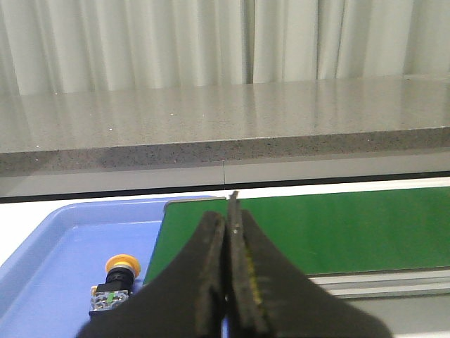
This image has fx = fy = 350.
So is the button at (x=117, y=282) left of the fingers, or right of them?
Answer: From what I can see, left.
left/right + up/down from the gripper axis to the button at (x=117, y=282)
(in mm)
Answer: In gripper coordinates, pointing the fingers straight at the button at (x=117, y=282) calls for a shift of 109 millimeters left and 177 millimeters down.
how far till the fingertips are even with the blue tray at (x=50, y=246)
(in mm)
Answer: 302 millimeters ahead.
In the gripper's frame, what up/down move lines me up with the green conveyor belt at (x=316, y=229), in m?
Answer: Shift 0.132 meters down.
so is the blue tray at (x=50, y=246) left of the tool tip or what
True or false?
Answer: true
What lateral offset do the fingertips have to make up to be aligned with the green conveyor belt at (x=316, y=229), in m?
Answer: About 0.101 meters right, I think.
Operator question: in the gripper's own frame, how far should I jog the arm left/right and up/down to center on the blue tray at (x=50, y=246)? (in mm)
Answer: It's 230 millimeters left and 207 millimeters down in the gripper's frame.
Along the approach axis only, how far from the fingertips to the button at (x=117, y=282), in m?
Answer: About 0.195 meters along the axis.
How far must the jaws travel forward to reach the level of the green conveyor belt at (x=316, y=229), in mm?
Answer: Close to 221 millimeters.
